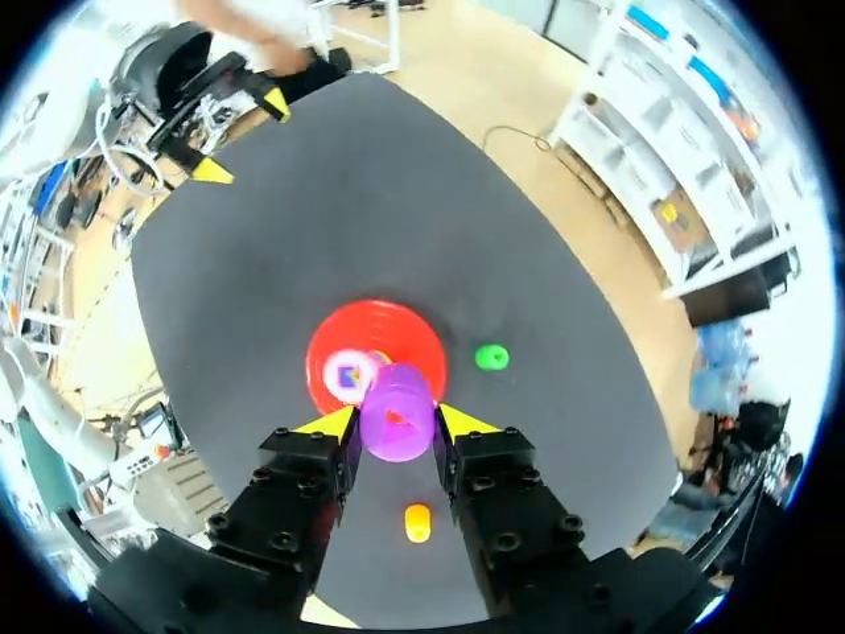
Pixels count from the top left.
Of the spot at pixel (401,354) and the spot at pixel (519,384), the spot at pixel (401,354) is higher.
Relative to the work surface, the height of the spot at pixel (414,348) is 0.022 m.
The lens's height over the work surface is 0.349 m.
